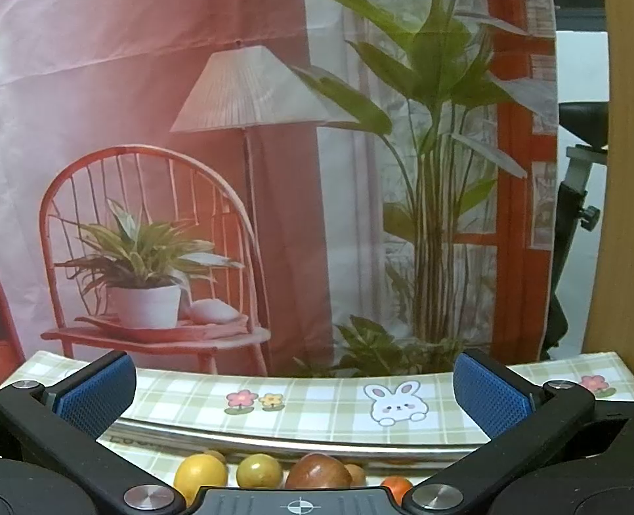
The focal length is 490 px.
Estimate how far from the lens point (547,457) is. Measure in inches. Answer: I'd estimate 2.7 inches.
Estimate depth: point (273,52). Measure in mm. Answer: 743 millimeters or so.
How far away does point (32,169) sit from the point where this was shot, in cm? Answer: Roughly 82.2 centimeters.
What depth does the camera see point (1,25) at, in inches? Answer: Its depth is about 28.4 inches.
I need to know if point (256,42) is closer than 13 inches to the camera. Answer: No
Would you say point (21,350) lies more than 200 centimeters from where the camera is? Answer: No
